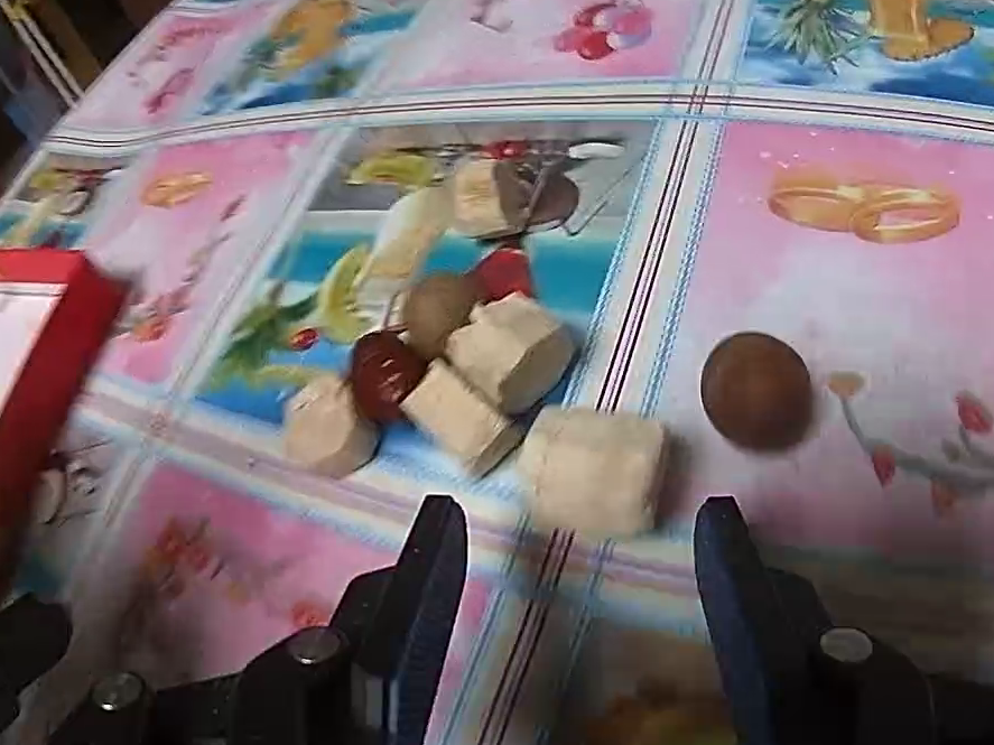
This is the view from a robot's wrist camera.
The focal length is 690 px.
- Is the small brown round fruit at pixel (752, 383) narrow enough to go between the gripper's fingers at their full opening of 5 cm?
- Yes.
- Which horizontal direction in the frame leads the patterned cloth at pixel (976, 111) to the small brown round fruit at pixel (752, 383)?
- Left.
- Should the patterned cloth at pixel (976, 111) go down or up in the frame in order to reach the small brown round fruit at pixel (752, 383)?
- Down.
